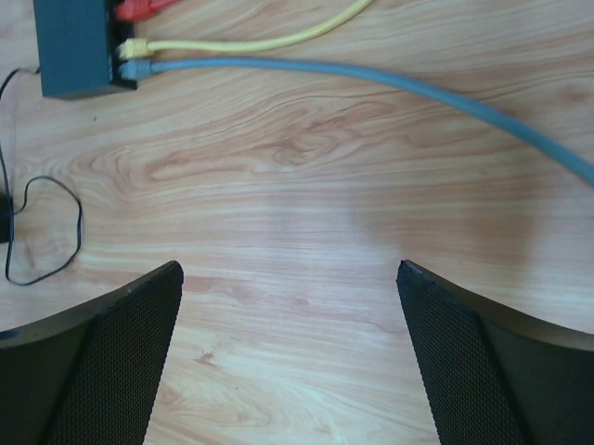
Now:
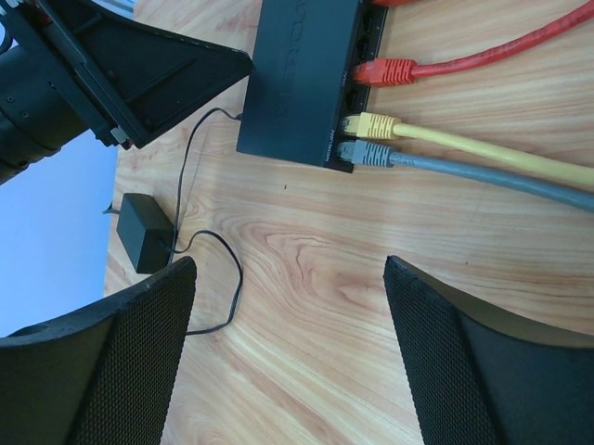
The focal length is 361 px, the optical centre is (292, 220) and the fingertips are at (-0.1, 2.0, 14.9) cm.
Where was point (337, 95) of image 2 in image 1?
[104, 31]
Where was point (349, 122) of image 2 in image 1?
[120, 50]
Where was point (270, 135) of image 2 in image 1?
[66, 75]
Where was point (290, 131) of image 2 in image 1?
[80, 67]
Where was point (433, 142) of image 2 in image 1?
[175, 48]
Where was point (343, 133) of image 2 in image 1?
[119, 59]
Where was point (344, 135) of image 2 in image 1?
[120, 60]
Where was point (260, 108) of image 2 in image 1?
[51, 56]
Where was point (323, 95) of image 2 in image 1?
[95, 32]
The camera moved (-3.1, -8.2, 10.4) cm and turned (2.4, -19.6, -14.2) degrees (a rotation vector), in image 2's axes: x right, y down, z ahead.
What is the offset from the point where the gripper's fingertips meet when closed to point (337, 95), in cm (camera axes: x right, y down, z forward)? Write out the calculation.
In image 1: (104, 31)
Lens distortion: too large to triangulate
Depth ≈ 19.8 cm
Right of the camera = (x - centre x) × depth / focal length = (337 - 292) × 19.8 / 361 = 2.5 cm
Down from the camera = (y - centre y) × depth / focal length = (95 - 220) × 19.8 / 361 = -6.9 cm
From the fingertips = (right, down, depth) - fingertips = (2.5, -6.9, 19.8) - (-0.1, 2.0, 14.9) = (2.6, -8.9, 4.9) cm
Between the fingers? no
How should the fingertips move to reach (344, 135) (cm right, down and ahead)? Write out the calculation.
In image 1: (120, 60)
Lens distortion: small
Corrected for the turn = (120, 60) rotated by (-2.4, 19.6, 14.2) degrees = (293, 70)
Disparity in y = 70 - 135 = -65 px
Pixels from centre = 70 - 220 = -150 px
Depth = (focal length × move down - pixels from centre × move ahead) / disparity = (361 × (-8.2) - (-150) × 10.4) / (-65) = (-2960.2 - (-1560)) / (-65) = -1400.2 / (-65) = 21.5 cm
Right of the camera = (x - centre x) × depth / focal length = (344 - 292) × 21.5 / 361 = 3.1 cm
Down from the camera = (y - centre y) × depth / focal length = (135 - 220) × 21.5 / 361 = -5.1 cm
From the fingertips = (right, down, depth) - fingertips = (3.1, -5.1, 21.5) - (-0.1, 2.0, 14.9) = (3.2, -7.1, 6.6) cm
Between the fingers? no
